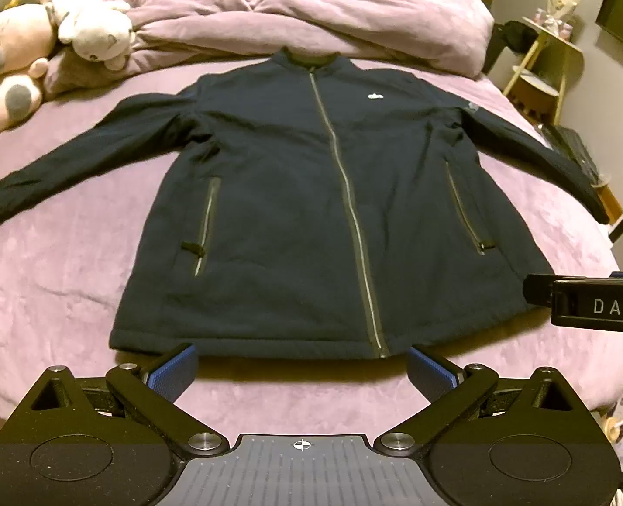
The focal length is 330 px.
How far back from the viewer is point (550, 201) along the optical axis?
49.2 cm

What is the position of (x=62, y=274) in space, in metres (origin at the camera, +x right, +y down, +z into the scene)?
(-0.332, 0.024, 0.350)

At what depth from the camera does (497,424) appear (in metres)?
0.06

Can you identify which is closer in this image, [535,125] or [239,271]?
[239,271]

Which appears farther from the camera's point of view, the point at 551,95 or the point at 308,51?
the point at 551,95

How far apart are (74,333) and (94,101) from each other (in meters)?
0.65

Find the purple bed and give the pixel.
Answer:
(60, 294)

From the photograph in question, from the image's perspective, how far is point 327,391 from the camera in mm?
298

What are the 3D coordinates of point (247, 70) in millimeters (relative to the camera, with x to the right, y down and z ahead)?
(-131, -382, 610)

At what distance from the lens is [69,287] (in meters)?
0.34

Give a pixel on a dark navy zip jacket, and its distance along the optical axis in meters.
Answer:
(300,224), 0.388 meters

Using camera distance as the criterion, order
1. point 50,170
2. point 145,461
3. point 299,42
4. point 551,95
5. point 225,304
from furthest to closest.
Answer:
point 551,95 > point 299,42 > point 50,170 > point 225,304 > point 145,461

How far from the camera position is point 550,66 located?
63.05 inches

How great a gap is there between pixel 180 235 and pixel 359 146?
297 mm

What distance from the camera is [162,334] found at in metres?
0.29

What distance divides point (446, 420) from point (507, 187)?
56.0cm

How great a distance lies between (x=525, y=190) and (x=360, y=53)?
0.55m

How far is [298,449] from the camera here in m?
0.06

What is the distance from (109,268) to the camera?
365 millimetres
